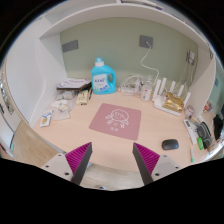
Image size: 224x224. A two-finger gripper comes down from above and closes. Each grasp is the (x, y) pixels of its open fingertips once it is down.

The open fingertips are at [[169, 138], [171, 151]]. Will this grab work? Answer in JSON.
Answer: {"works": true}

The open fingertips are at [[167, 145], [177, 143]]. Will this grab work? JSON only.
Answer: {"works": false, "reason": "finger_hits_object"}

